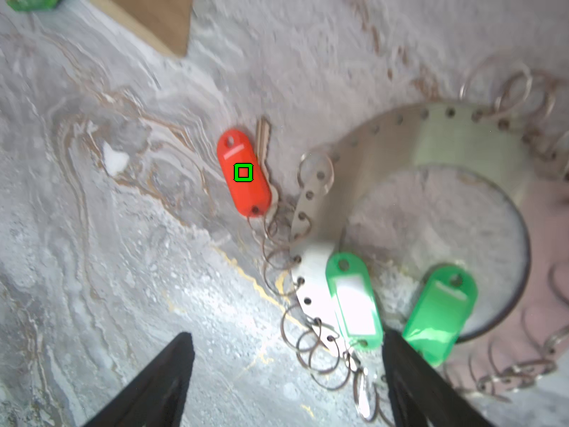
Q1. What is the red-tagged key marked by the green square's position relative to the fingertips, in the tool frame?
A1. Left: 0.022 meters; up: 0.043 meters; forward: 0.067 meters.

